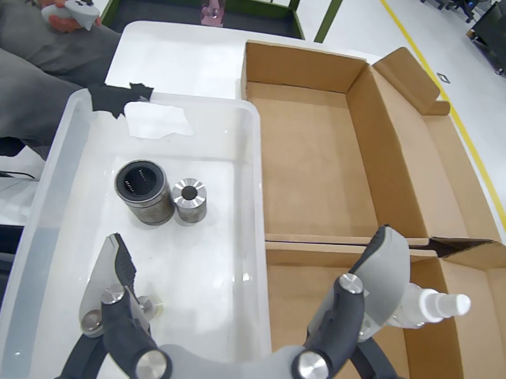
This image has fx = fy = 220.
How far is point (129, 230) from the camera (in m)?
0.27
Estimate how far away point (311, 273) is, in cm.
27.8
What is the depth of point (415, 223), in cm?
26.0
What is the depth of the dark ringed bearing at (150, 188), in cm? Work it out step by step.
Physical size ≈ 4.9 cm
Edge pixels: (128, 207), (166, 176)
Size in the image = √((166 - 128)² + (207 - 176)²) = 49 px
Distance = focal length × physical size / size in the image = 220 × 4.9 / 49 = 22.0 cm
